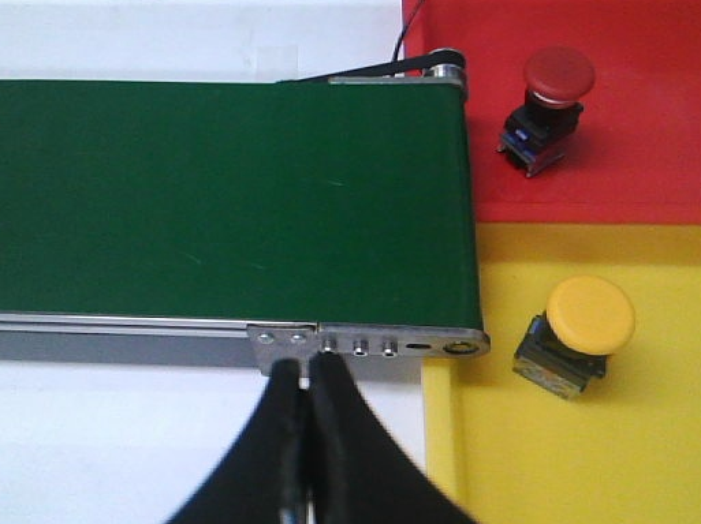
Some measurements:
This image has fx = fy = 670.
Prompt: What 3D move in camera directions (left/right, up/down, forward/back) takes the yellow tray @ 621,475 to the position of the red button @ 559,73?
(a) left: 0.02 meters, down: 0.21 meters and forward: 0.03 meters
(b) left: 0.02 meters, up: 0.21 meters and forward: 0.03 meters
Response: (b)

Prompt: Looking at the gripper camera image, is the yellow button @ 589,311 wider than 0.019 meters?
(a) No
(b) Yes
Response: (b)

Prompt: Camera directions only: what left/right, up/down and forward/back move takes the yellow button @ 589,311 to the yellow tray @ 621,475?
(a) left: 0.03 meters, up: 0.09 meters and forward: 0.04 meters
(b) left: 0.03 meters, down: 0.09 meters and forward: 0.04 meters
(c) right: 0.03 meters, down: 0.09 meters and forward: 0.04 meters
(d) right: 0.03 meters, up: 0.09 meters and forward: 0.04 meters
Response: (c)

